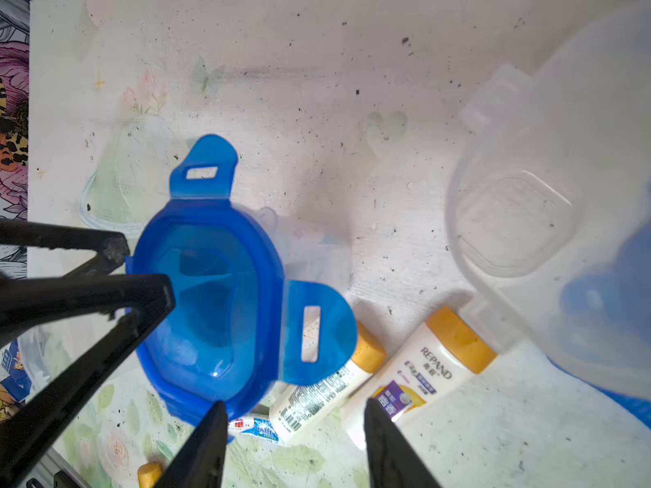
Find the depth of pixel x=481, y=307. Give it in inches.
roughly 8.2 inches
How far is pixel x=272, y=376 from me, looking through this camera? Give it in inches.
roughly 4.2 inches
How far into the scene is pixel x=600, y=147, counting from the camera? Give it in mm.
roughly 187 millimetres
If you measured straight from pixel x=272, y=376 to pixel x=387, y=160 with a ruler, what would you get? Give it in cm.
roughly 17.8 centimetres
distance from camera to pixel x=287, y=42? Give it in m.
roughly 0.253 metres
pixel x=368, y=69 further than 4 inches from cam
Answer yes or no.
yes
